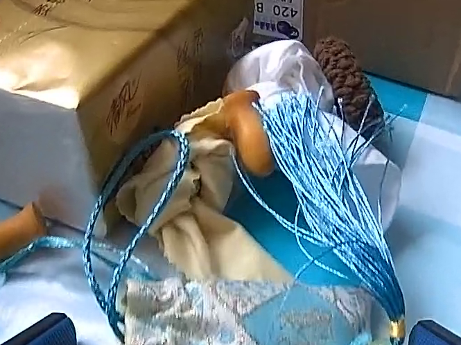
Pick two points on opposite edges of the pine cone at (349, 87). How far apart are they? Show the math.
Real size ≈ 4.7 cm
Edge pixels: (326, 37), (374, 140)
Apparent size = √((374 − 326)² + (140 − 37)²) = 114 px
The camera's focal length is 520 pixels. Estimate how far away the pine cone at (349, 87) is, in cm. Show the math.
Distance = focal length × real size / apparent size = 520 × 4.7 / 114 = 21.4 cm
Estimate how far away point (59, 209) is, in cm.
17.8
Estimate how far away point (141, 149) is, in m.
0.173
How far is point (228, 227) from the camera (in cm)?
17.6
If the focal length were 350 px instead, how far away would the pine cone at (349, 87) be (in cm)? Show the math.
Distance = focal length × real size / apparent size = 350 × 4.7 / 114 = 14.4 cm
